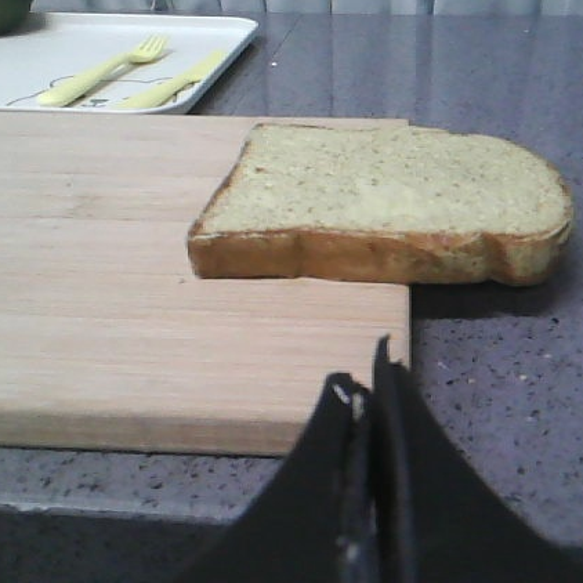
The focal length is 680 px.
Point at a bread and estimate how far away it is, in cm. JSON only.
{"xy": [388, 203], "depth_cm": 26.4}
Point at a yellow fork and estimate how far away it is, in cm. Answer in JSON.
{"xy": [107, 68], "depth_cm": 50.6}
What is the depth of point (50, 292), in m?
0.243
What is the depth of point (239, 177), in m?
0.285
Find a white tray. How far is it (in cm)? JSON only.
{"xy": [0, 57], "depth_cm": 56.4}
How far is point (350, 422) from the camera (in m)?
0.093
